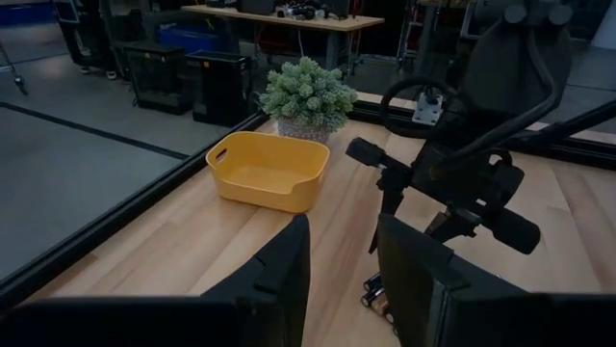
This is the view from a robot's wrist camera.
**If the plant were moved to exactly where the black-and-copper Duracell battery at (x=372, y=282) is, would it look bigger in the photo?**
Yes

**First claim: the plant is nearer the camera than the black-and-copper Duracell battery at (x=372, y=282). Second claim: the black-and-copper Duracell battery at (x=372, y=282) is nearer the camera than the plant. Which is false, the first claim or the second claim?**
The first claim

